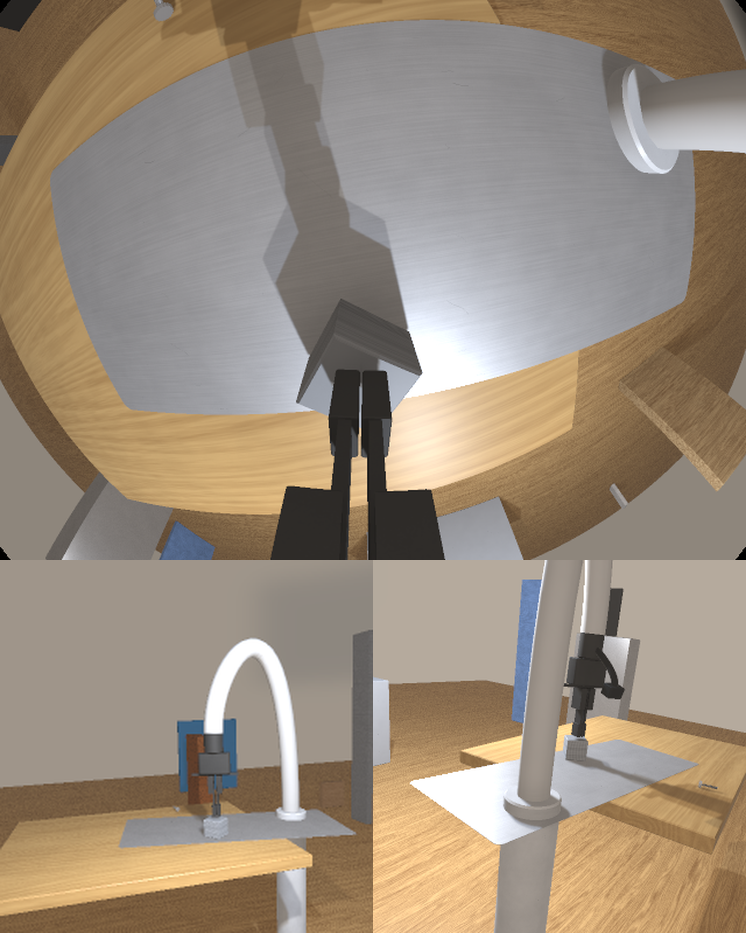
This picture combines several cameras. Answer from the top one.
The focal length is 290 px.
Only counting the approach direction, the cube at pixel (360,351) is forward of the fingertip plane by 0.7 cm.
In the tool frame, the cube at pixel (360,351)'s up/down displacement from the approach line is 1.7 cm up.
